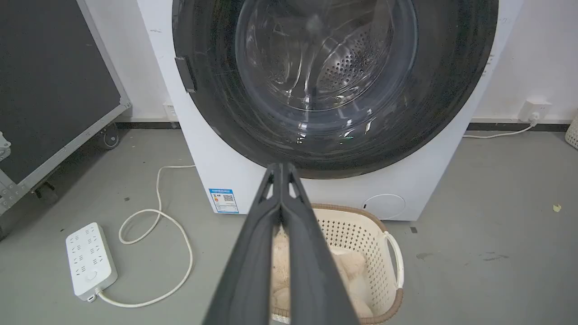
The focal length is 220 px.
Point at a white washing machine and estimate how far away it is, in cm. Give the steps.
Pixel: (336, 85)
Edges: (175, 110), (474, 110)
Apparent size = 474 − 175 = 299 px
True size ≈ 59.3 cm
Distance = focal length × true size ÷ apparent size = 220 × 59.3 ÷ 299 = 43.6 cm
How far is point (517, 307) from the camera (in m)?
0.47
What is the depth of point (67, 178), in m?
0.92
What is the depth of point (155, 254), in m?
0.62
